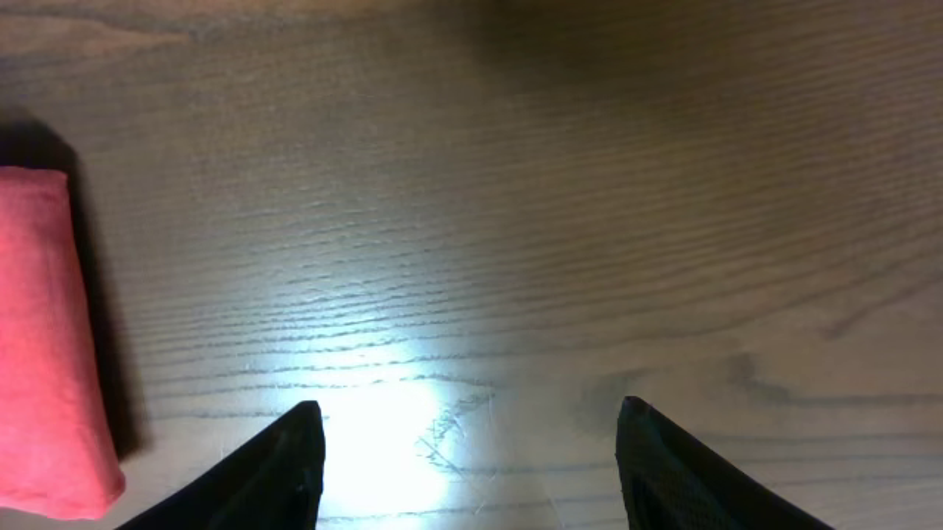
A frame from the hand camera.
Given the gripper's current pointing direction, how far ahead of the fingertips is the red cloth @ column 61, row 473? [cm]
about 7.6 cm
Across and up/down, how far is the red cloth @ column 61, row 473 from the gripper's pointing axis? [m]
0.176 m left / 0.097 m down
